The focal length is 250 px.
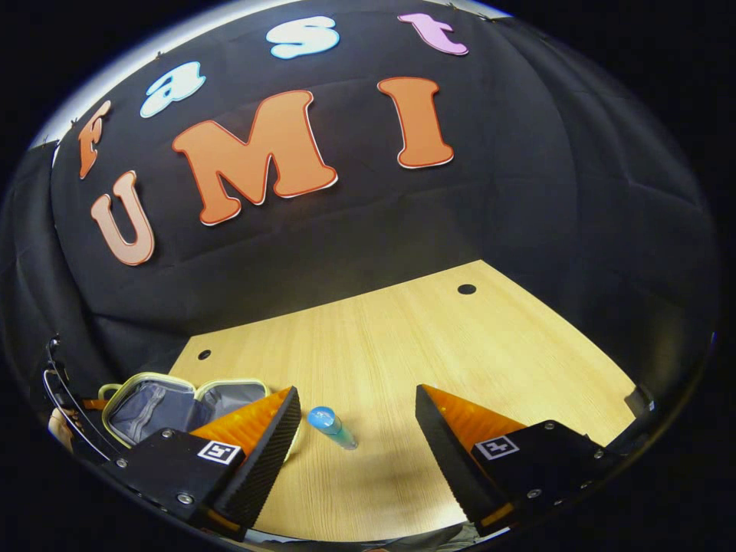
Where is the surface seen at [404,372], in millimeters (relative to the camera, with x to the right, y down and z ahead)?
(74, 215, 446)

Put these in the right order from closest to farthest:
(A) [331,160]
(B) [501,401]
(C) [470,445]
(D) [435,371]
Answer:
(C) [470,445] → (B) [501,401] → (D) [435,371] → (A) [331,160]

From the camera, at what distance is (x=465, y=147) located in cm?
53.2

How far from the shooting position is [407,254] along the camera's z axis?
68.3 cm

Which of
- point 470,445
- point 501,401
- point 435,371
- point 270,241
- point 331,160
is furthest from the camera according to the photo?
point 270,241

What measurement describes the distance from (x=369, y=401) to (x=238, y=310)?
51.4 cm

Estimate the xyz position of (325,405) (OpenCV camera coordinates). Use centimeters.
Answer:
(-7.8, 28.3, 40.8)

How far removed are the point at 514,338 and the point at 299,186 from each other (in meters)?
0.61

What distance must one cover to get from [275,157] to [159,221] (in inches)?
14.93

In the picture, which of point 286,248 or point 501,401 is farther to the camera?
point 286,248

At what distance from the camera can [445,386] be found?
388mm

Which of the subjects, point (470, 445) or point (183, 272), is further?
point (183, 272)

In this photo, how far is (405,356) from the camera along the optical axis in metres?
0.48

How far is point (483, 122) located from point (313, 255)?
25.21 inches

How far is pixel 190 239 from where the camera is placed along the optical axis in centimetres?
52.7

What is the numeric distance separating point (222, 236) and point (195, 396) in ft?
1.47

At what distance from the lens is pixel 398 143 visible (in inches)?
20.08

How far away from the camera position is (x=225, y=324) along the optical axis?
696 millimetres

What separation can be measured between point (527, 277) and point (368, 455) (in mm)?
779

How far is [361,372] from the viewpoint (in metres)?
0.47

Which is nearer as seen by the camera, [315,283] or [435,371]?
[435,371]

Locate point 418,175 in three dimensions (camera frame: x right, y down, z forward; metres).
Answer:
(0.129, -0.286, 0.562)

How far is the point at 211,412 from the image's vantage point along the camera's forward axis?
37.4 centimetres
